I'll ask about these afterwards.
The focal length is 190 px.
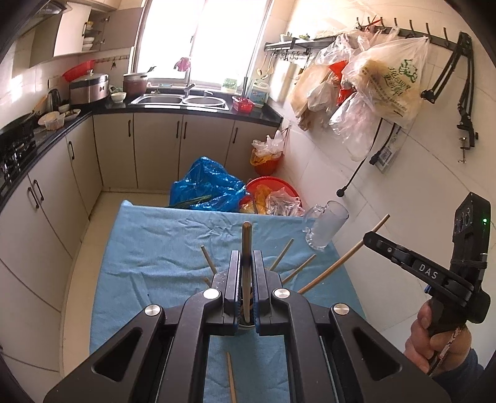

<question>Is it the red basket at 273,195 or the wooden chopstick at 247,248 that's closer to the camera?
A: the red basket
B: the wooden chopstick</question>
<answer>B</answer>
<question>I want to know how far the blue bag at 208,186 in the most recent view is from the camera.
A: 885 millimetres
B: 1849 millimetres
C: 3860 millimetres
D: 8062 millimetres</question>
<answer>A</answer>
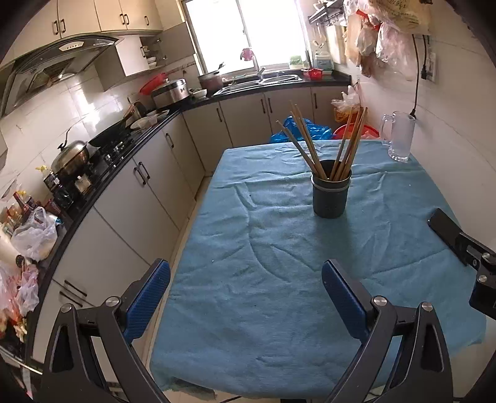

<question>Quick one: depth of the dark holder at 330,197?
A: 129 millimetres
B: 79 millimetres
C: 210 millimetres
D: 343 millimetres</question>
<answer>D</answer>
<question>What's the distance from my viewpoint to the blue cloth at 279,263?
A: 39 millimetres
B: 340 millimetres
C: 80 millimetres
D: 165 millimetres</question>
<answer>B</answer>
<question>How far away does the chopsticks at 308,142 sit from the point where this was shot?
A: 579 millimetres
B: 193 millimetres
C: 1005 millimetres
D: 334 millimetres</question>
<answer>D</answer>
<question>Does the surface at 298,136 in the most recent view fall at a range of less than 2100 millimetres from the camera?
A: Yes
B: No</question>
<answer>A</answer>
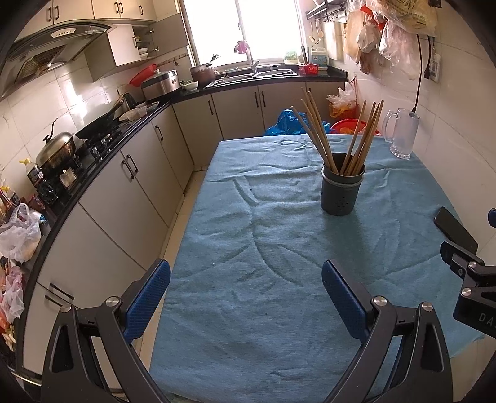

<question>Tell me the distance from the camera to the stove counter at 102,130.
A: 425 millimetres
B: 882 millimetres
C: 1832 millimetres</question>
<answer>B</answer>
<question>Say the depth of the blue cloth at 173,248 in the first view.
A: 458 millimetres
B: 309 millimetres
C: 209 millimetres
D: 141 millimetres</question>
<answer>A</answer>
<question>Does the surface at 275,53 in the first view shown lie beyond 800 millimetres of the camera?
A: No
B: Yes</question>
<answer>B</answer>
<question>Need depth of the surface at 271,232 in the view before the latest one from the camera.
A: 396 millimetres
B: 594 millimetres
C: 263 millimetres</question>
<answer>A</answer>
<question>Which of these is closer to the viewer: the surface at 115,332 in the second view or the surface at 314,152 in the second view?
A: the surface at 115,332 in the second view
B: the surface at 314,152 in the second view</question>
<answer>A</answer>
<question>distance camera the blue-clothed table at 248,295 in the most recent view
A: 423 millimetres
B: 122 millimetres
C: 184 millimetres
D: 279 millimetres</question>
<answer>D</answer>
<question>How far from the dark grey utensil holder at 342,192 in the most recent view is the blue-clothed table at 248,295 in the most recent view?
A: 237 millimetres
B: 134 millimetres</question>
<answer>A</answer>
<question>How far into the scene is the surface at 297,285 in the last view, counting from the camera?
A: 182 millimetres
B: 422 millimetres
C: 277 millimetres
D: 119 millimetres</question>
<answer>C</answer>
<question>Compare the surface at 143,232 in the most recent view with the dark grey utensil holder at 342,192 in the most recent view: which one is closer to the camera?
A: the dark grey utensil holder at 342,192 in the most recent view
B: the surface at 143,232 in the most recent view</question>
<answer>A</answer>
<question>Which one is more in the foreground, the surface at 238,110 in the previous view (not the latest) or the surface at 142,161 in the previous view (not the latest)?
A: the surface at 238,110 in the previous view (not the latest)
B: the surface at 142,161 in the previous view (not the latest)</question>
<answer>B</answer>
